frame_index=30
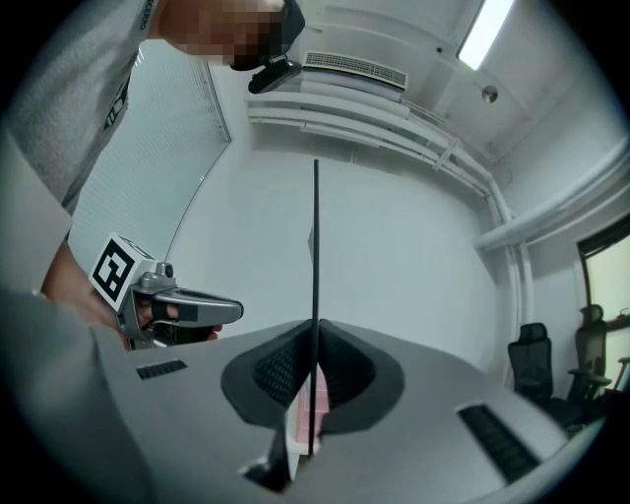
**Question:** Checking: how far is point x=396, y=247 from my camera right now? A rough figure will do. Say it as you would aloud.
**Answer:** One thousand twenty-one millimetres.

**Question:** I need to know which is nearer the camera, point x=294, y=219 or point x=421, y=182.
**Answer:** Point x=294, y=219.

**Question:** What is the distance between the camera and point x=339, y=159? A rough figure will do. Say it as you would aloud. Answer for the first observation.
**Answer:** One thousand one hundred ninety-two millimetres.

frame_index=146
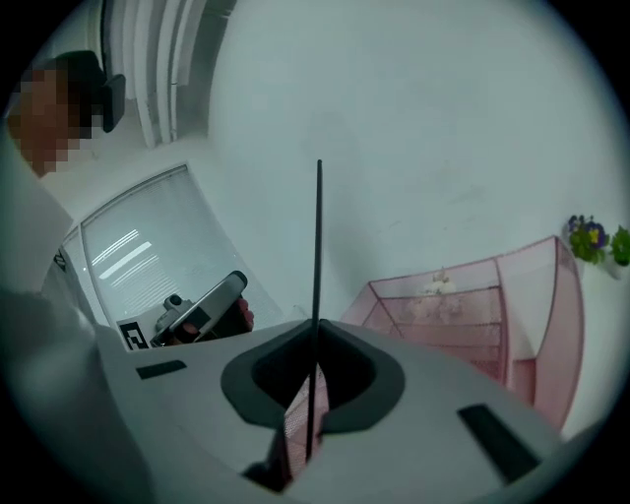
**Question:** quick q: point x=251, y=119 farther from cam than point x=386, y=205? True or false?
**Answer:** True.

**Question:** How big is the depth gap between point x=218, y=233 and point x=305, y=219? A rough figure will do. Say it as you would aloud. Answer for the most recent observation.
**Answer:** Three hundred eighty-one millimetres.

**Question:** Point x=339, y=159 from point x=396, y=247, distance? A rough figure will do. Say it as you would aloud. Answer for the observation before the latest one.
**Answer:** Eight hundred ninety millimetres.

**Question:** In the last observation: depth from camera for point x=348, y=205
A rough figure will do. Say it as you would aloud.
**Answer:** Four hundred sixty-six millimetres.

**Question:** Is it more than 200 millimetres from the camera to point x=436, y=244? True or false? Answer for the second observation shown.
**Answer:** True.

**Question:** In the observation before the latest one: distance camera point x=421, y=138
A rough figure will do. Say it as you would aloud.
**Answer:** One thousand thirty-two millimetres.

